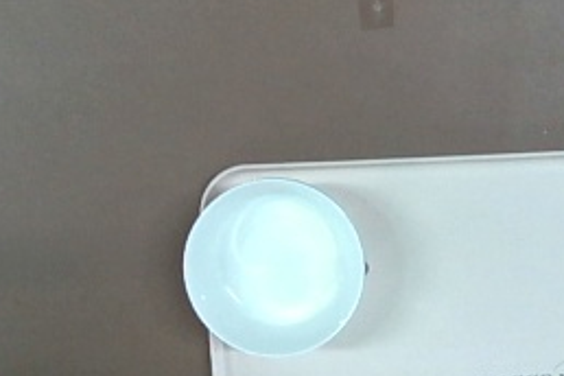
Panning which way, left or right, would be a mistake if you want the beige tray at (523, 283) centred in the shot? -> left
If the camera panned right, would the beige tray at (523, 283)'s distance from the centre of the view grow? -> no
